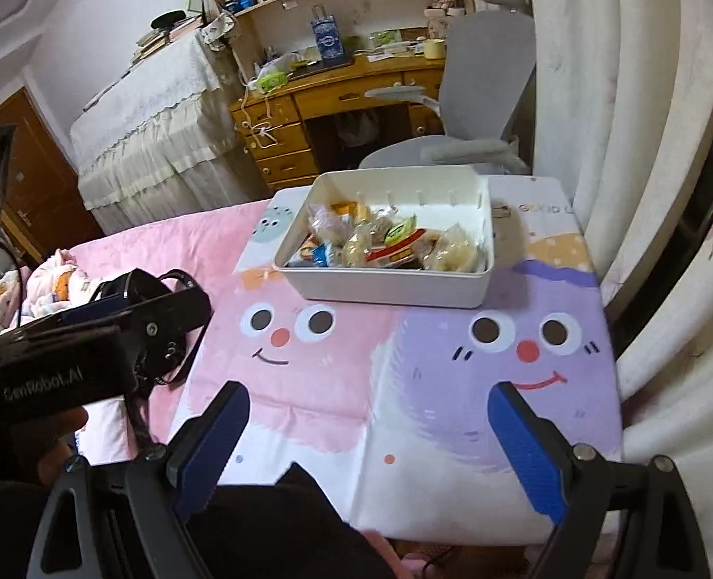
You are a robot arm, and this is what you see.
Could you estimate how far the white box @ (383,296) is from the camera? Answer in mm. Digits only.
461
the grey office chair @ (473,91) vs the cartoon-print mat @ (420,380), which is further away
grey office chair
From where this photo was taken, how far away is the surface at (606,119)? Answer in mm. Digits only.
319
